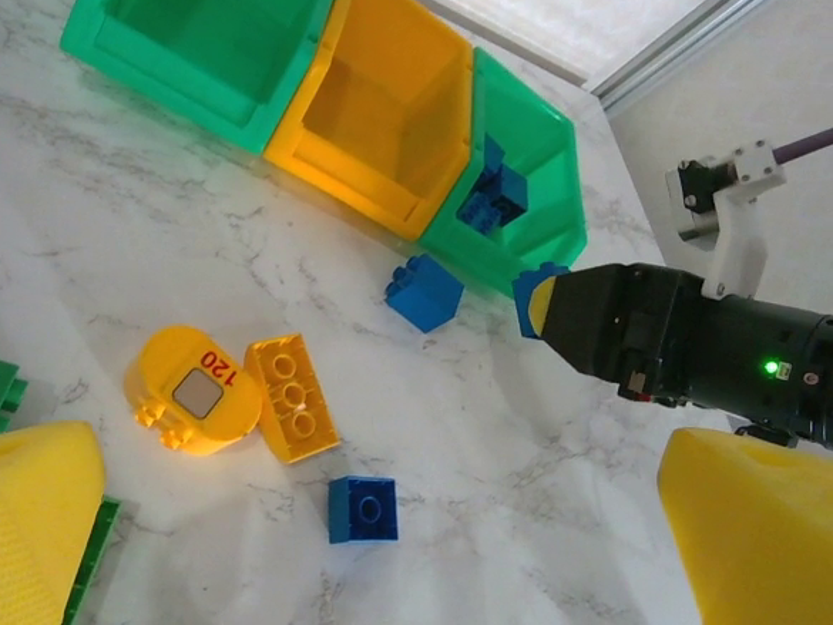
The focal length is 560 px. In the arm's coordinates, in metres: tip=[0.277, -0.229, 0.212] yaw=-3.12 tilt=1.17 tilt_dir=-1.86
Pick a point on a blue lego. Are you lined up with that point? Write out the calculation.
Blue lego: at (363, 503)
Spot straight below the gripper: (107, 551)
Error right in the image ≈ 0.117 m
Error up in the image ≈ 0.031 m
Image right, in the arm's axes = (cos(yaw), sin(yaw)) = (cos(-3.12), sin(-3.12)) = (-1.000, -0.022)
Image up, in the arm's axes = (-sin(yaw), cos(yaw)) = (0.022, -1.000)
Move = error right × image right + error up × image up = 0.117 × (-1.000, -0.022) + 0.031 × (0.022, -1.000) = (-0.116, -0.034) m
Target = tip + move = (0.277, -0.229) + (-0.116, -0.034) = (0.161, -0.263) m
Length of the move = √((-0.116)² + (-0.034)²) = 0.121 m
Lined up (within 0.02 m)? 0.121 ≥ 0.02, so no
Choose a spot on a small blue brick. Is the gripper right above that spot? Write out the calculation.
Small blue brick: at (530, 279)
Spot straight below the gripper: (107, 551)
Error right in the image ≈ 0.190 m
Error up in the image ≈ 0.161 m
Image right, in the arm's axes = (cos(yaw), sin(yaw)) = (cos(-3.12), sin(-3.12)) = (-1.000, -0.022)
Image up, in the arm's axes = (-sin(yaw), cos(yaw)) = (0.022, -1.000)
Move = error right × image right + error up × image up = 0.190 × (-1.000, -0.022) + 0.161 × (0.022, -1.000) = (-0.186, -0.165) m
Target = tip + move = (0.277, -0.229) + (-0.186, -0.165) = (0.091, -0.394) m
Length of the move = √((-0.186)² + (-0.165)²) = 0.249 m
Lined up (within 0.02 m)? 0.249 ≥ 0.02, so no
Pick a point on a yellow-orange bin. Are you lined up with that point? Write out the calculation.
Yellow-orange bin: at (375, 127)
Spot straight below the gripper: (107, 551)
Error right in the image ≈ 0.125 m
Error up in the image ≈ 0.325 m
Image right, in the arm's axes = (cos(yaw), sin(yaw)) = (cos(-3.12), sin(-3.12)) = (-1.000, -0.022)
Image up, in the arm's axes = (-sin(yaw), cos(yaw)) = (0.022, -1.000)
Move = error right × image right + error up × image up = 0.125 × (-1.000, -0.022) + 0.325 × (0.022, -1.000) = (-0.118, -0.328) m
Target = tip + move = (0.277, -0.229) + (-0.118, -0.328) = (0.159, -0.557) m
Length of the move = √((-0.118)² + (-0.328)²) = 0.349 m
Lined up (within 0.02 m)? 0.349 ≥ 0.02, so no
